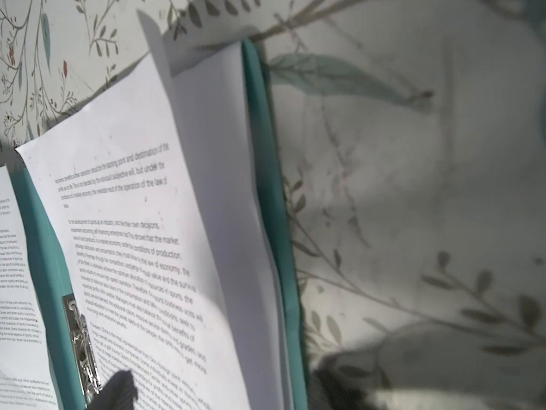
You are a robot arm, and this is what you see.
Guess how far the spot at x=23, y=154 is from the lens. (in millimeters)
Estimated at 220 millimeters.
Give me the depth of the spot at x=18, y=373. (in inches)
I'd estimate 10.2 inches.
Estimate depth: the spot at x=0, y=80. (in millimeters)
I'd estimate 266 millimeters.
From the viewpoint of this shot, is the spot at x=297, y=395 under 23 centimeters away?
Yes.
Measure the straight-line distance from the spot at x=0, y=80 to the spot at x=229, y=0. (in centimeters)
Estimated: 31.2 centimeters.
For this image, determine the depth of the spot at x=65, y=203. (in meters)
Looks like 0.191 meters.
